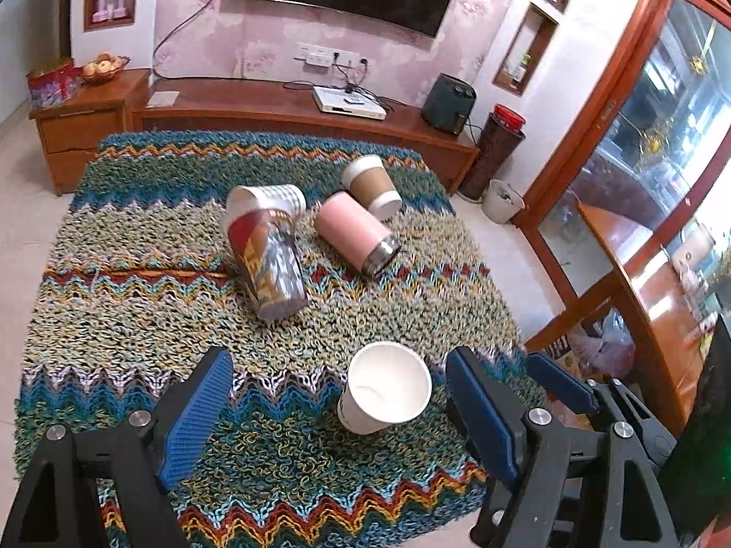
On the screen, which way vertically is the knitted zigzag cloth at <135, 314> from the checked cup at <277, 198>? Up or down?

Down

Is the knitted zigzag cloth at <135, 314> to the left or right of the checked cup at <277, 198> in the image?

Left

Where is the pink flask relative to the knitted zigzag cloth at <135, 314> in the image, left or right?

Right

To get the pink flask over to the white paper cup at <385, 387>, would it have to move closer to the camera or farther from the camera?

Closer

